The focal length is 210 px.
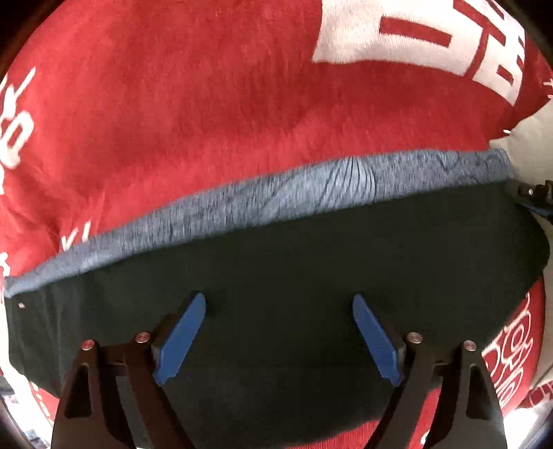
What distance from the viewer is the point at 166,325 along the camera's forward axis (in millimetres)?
77

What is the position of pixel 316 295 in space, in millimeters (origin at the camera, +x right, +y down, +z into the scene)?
(20, 33, 111)

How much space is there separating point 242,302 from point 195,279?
0.03 meters

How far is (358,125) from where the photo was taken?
12.0 cm

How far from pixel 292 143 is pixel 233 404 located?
6.36 inches

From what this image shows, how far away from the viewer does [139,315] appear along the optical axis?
0.11 metres

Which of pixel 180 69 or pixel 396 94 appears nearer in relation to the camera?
pixel 180 69

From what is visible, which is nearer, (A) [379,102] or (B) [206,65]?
(B) [206,65]

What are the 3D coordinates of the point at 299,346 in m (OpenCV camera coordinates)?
(0.011, 0.060, 0.103)

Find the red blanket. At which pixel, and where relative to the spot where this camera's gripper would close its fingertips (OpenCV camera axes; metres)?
(207, 104), offset (-0.046, -0.119, -0.019)

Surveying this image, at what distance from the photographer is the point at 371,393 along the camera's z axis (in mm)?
87

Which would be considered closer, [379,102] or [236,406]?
[236,406]

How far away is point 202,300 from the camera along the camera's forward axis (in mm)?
107

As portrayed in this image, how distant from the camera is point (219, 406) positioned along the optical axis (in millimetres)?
93

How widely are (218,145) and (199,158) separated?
1.5cm

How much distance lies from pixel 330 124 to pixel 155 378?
15.7 centimetres

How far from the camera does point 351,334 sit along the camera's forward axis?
0.10 metres

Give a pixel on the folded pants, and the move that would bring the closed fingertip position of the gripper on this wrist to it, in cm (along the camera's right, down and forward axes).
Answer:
(294, 263), offset (0.9, -2.0, -1.3)

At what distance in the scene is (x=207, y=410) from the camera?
0.09m
